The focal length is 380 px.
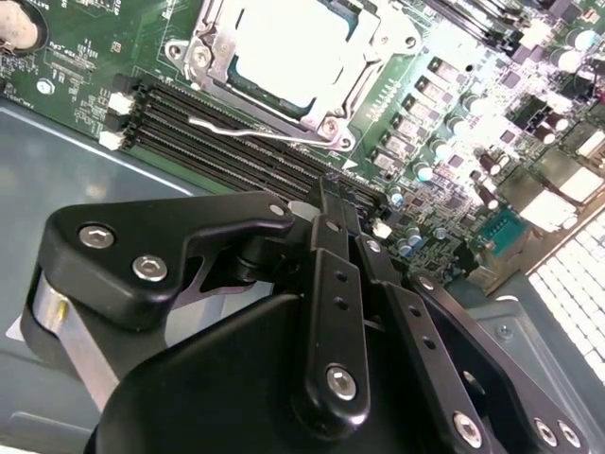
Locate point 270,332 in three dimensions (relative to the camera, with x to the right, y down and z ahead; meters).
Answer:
(-0.006, 0.022, 0.075)

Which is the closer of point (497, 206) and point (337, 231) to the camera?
point (337, 231)

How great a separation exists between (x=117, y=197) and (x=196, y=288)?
0.357 feet

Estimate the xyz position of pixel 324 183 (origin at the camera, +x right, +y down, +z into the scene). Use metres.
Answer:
(0.010, -0.017, 0.155)

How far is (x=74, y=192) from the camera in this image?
0.170 m

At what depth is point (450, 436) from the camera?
0.061 m

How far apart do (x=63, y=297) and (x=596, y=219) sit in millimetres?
218

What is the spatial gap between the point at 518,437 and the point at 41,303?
100 mm

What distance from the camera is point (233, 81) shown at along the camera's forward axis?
6.94 inches

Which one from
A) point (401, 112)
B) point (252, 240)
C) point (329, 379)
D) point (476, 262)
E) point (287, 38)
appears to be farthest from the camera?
point (476, 262)

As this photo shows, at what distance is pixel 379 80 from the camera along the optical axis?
0.594ft

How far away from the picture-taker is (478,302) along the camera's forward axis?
22.1 centimetres

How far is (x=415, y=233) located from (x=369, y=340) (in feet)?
0.488

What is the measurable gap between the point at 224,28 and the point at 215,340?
145 mm

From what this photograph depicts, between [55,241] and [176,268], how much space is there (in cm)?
2.2

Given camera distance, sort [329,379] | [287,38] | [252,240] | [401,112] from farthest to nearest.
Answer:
1. [401,112]
2. [287,38]
3. [252,240]
4. [329,379]

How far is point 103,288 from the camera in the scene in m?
0.066

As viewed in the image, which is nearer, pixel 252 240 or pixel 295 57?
pixel 252 240

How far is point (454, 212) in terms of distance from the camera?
22.2cm

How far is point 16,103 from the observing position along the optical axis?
0.190 m

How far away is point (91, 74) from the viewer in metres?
0.181

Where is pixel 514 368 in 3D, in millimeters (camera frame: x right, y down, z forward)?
(54, 36, 93)

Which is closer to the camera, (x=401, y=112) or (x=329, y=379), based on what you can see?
(x=329, y=379)
